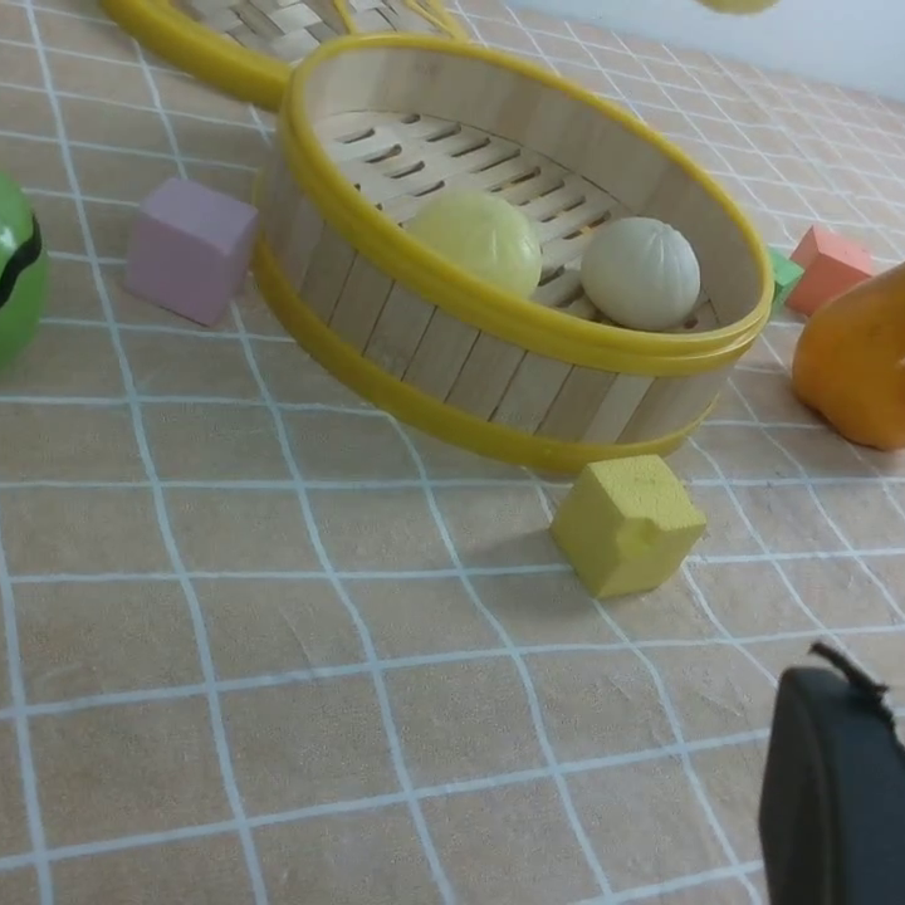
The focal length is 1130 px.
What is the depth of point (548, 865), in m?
0.314
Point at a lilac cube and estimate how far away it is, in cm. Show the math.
Location: (192, 236)
Edges: (164, 307), (214, 190)
Apparent size = sqrt((214 - 164)^2 + (307 - 190)^2) = 127 px
True size ≈ 4.7 cm
Depth = focal length * true size / apparent size = 1130 * 4.7 / 127 = 41.8 cm
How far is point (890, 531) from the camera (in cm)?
50.4
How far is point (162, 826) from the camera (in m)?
0.281
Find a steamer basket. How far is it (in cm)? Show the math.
Location: (556, 391)
Edges: (277, 140), (725, 378)
Apparent size = sqrt((725 - 277)^2 + (378 - 140)^2) = 507 px
True size ≈ 19.7 cm
Depth = focal length * true size / apparent size = 1130 * 19.7 / 507 = 43.9 cm
